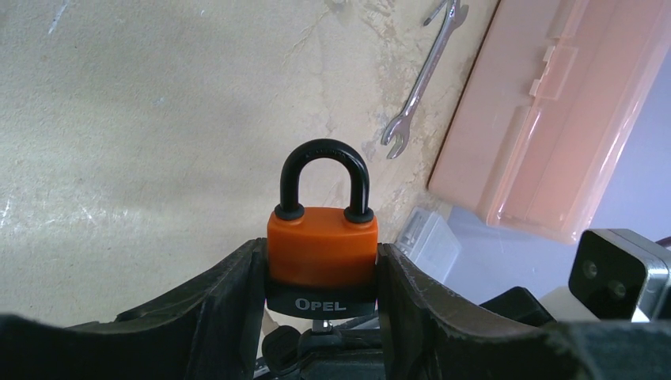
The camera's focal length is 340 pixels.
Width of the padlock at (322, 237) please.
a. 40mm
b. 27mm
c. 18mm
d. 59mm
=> a
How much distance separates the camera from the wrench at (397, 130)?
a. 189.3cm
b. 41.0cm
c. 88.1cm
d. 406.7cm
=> b
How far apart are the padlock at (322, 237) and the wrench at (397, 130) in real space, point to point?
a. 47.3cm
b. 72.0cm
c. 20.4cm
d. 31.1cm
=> d
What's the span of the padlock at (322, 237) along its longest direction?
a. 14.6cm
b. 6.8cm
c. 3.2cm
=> b
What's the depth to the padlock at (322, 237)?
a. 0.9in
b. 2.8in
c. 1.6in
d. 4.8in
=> d
